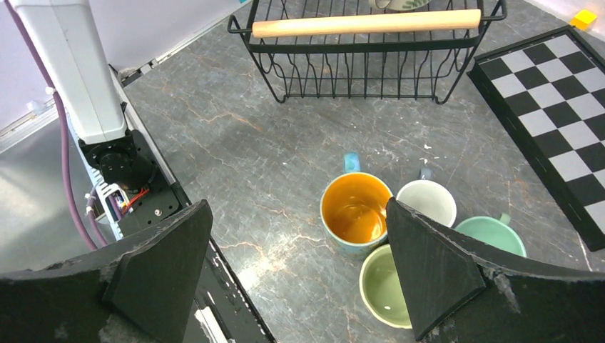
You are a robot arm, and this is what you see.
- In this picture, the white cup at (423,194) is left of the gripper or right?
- Right, I think.
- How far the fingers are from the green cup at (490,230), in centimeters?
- Approximately 33.1 centimeters.
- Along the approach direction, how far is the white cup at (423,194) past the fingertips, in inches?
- 5.4 inches more.
